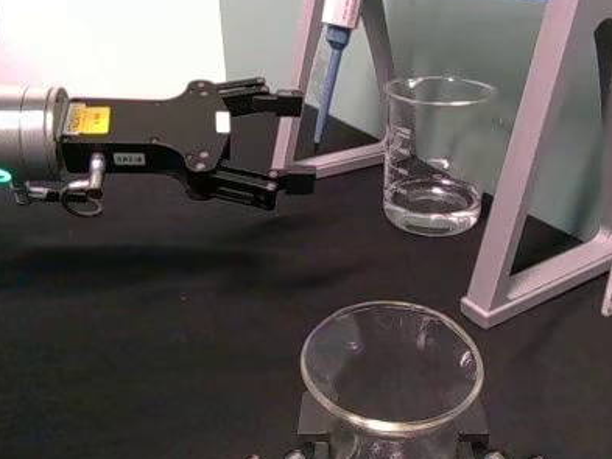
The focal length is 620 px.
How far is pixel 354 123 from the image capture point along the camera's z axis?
0.775 metres

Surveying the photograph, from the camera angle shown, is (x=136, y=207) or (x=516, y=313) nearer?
(x=516, y=313)

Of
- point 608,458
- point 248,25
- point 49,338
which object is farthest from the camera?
point 248,25

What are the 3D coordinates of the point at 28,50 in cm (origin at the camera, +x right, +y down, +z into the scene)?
(-41.0, -26.7, 94.3)

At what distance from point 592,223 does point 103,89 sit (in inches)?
31.41

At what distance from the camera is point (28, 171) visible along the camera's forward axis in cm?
36.8

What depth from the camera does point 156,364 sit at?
0.380 m

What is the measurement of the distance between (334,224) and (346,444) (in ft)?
1.305

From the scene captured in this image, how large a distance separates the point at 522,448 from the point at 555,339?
0.101 meters

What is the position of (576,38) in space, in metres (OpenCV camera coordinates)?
(0.157, -0.111, 0.340)

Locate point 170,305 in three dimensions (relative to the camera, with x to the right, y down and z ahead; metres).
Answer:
(-0.092, 0.053, 0.434)

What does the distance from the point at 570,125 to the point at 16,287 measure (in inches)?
17.51

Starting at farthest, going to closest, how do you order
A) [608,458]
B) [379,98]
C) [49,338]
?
[379,98], [49,338], [608,458]

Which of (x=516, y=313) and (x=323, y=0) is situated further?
(x=323, y=0)

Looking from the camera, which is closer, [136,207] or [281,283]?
[281,283]

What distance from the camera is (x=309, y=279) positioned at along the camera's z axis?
45.9 cm

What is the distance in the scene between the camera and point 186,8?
101.1 cm

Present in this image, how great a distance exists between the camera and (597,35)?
37.0cm

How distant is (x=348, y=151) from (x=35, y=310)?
0.352 metres

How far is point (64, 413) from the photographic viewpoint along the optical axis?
1.142 feet

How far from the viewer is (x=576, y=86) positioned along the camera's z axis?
1.527ft

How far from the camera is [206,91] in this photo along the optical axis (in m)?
0.402

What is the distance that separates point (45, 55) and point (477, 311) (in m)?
0.815
